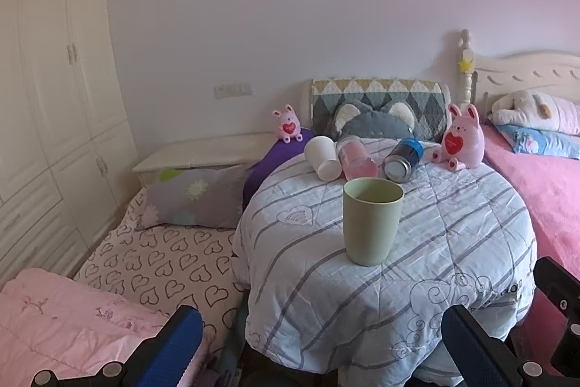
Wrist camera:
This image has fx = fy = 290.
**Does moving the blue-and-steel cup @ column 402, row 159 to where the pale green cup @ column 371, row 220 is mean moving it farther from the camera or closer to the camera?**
Closer.

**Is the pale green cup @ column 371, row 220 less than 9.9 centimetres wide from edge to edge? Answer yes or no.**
Yes.

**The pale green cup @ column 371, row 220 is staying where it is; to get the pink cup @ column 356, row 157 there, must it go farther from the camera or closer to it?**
Closer.

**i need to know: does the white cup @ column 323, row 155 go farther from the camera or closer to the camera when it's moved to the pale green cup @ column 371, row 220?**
Closer.

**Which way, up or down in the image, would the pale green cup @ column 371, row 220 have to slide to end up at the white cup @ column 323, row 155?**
Up.

